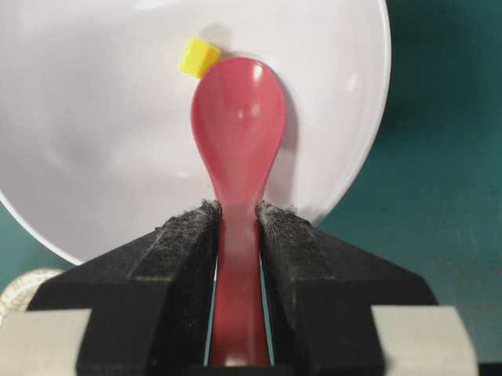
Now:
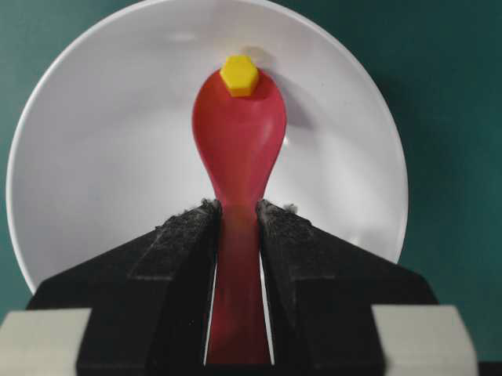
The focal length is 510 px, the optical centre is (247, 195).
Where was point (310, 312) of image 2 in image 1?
on the gripper
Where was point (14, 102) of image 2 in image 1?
out of view
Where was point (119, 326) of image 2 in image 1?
on the gripper
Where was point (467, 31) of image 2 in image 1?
out of view
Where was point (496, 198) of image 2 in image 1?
out of view
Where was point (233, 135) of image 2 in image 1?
moved
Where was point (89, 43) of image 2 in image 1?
out of view
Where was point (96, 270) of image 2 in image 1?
on the gripper
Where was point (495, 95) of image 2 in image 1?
out of view
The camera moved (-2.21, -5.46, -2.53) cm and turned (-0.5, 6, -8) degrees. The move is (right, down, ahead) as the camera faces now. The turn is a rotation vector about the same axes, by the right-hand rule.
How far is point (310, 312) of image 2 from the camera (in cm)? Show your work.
Match in image 1: it moves with the camera, so can't triangulate
Depth ≈ 7.8 cm
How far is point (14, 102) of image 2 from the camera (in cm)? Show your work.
Match in image 1: out of view, so can't triangulate
Depth ≈ 27.1 cm
